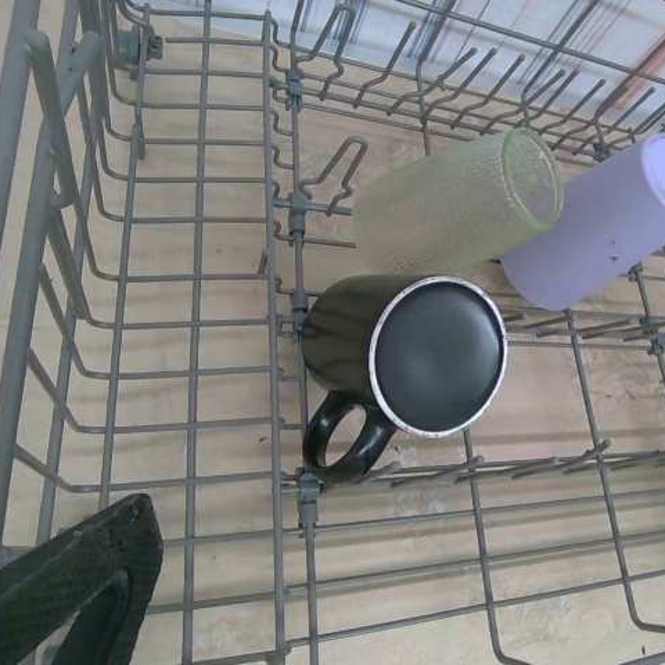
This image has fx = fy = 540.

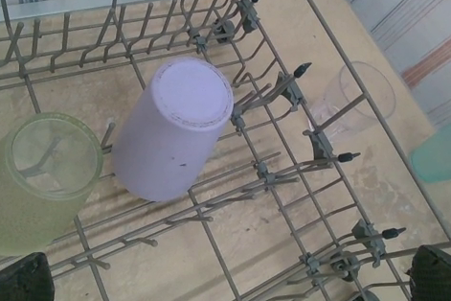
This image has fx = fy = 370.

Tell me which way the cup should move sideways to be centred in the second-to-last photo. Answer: left
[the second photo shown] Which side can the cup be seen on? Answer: left
